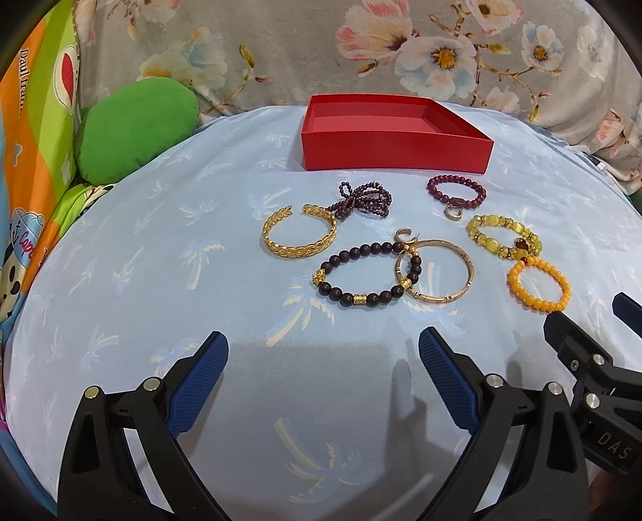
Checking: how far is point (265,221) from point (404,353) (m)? The distance is about 0.156 m.
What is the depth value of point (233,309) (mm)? Its depth is about 152 mm.
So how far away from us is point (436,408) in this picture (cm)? The depth is 10.0 cm.
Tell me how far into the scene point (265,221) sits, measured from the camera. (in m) Close to 0.212 m.
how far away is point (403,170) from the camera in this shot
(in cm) That's 25.1 cm.
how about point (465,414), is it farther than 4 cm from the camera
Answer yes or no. yes
